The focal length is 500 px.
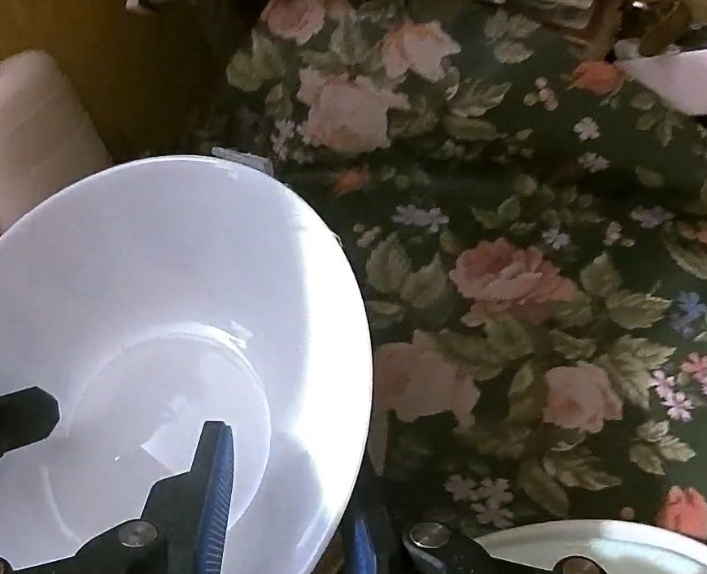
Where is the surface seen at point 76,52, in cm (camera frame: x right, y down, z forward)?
(-16.5, -15.0, 25.3)

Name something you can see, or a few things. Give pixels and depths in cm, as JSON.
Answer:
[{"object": "flowered cloth", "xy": [575, 267], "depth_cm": 22.9}]

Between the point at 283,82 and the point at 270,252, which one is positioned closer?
the point at 270,252

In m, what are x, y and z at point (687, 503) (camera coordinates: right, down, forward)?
(0.132, 0.078, 0.149)

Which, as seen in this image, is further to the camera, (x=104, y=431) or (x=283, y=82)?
(x=283, y=82)

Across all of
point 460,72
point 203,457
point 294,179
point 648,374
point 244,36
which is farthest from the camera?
point 294,179

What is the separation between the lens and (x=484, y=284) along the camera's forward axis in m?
0.231

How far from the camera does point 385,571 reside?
72 mm

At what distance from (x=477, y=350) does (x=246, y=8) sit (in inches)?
11.25

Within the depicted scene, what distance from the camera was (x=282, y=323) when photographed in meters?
0.137

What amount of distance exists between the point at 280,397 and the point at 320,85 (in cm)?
17.1

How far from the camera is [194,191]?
0.459 feet

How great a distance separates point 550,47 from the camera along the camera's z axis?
7.46 inches

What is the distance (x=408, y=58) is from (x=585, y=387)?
0.536 ft

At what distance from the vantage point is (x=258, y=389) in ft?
0.470

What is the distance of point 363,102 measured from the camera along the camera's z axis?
0.240 m

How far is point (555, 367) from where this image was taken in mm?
198

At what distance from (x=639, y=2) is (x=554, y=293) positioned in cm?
19.4
